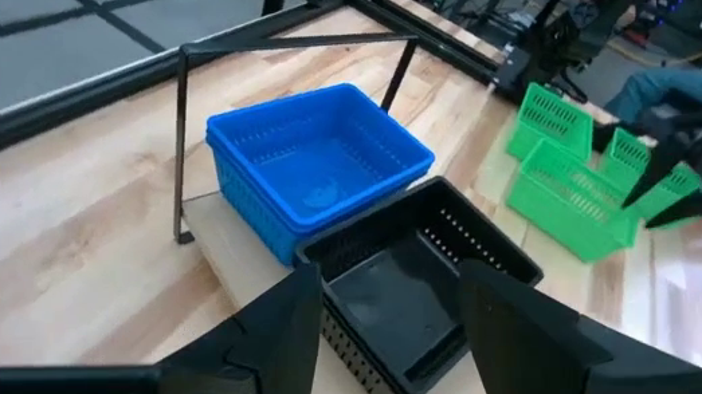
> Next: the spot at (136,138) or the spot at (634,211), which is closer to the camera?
The spot at (136,138)
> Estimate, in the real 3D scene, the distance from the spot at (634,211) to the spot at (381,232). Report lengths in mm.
Approx. 406 mm
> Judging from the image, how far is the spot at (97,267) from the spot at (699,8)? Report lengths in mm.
Approx. 2753 mm
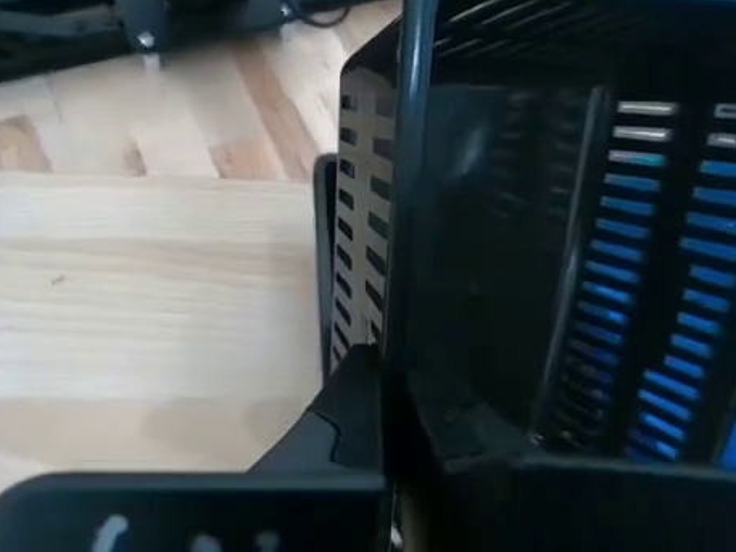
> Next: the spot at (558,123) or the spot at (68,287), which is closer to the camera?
The spot at (558,123)
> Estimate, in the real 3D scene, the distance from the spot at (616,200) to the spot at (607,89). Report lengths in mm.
Approx. 38 mm
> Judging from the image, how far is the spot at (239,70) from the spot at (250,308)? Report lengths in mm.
Approx. 214 mm
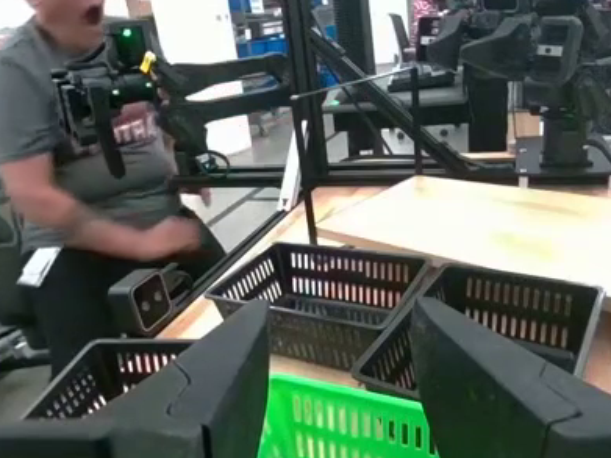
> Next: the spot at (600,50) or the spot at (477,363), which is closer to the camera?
The spot at (477,363)
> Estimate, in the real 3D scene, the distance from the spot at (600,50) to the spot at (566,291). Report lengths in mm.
Approx. 414 mm
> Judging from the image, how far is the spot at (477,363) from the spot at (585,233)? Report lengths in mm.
Approx. 415 mm
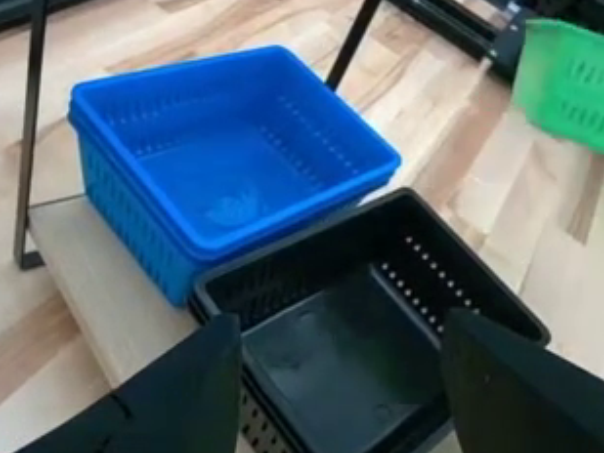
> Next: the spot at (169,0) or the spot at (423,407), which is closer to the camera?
The spot at (423,407)
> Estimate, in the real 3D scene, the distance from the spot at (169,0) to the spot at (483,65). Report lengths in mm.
Approx. 389 mm
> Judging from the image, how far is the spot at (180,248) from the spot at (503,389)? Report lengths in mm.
Approx. 214 mm
